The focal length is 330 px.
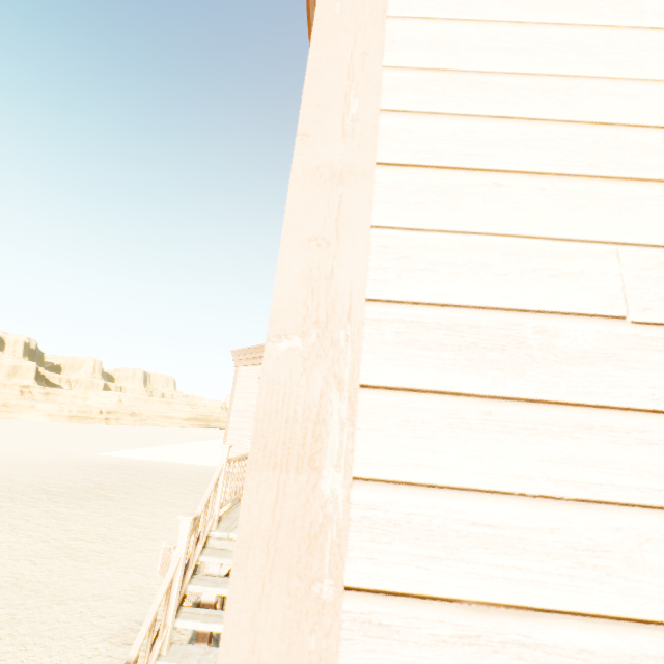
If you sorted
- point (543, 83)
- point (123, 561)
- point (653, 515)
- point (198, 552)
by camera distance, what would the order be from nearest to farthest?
point (653, 515)
point (543, 83)
point (198, 552)
point (123, 561)

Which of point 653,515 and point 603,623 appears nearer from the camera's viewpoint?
point 603,623

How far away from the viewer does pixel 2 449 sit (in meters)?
32.4

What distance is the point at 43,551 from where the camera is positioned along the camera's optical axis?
11.7 metres

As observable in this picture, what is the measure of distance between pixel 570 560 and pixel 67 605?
42.4 feet

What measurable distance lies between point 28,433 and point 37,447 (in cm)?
1920

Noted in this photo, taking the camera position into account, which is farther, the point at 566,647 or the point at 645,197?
the point at 645,197

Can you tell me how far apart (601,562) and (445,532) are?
0.82ft

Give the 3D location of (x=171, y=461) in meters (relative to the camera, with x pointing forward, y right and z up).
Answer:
(34.94, -16.87, -13.59)

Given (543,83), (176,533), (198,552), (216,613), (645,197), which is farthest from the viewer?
(176,533)

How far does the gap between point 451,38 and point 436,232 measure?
1.88ft

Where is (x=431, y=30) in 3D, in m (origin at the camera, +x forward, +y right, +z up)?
(0.86, 0.26, 0.78)

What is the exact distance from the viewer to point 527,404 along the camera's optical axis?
606mm

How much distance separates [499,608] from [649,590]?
0.79 ft

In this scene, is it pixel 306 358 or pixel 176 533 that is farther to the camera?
pixel 176 533

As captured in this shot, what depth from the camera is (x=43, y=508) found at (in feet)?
53.0

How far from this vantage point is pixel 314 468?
22.0 inches

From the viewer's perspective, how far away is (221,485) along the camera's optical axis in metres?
4.77

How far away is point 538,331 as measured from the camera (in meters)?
0.64

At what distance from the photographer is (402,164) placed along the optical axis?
0.75 meters

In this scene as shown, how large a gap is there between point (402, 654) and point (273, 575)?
23cm

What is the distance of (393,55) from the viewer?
0.84m

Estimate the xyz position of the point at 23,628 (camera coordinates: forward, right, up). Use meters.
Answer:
(7.71, -7.17, -6.88)
